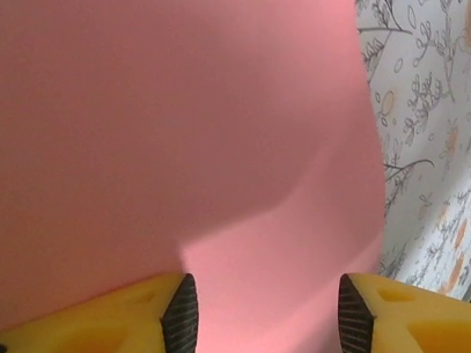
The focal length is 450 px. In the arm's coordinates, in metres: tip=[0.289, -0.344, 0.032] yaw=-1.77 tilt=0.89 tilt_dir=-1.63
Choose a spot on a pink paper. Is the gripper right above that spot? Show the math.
Pink paper: at (131, 103)
Where the gripper would land: (213, 263)
Error right in the picture ≈ -0.018 m
Error up in the picture ≈ 0.042 m
Picture right, in the arm's axes = (cos(yaw), sin(yaw)) = (cos(-1.77), sin(-1.77)) = (-0.198, -0.980)
Picture up, in the arm's axes = (-sin(yaw), cos(yaw)) = (0.980, -0.198)
Move = error right * picture right + error up * picture up = -0.018 * (-0.198, -0.980) + 0.042 * (0.980, -0.198) = (0.045, 0.009) m
Goal = tip + move = (0.289, -0.344) + (0.045, 0.009) = (0.334, -0.335) m
Length of the move = sqrt(0.045^2 + 0.009^2) = 0.046 m
Lined up (within 0.02 m)? 0.046 >= 0.02, so no
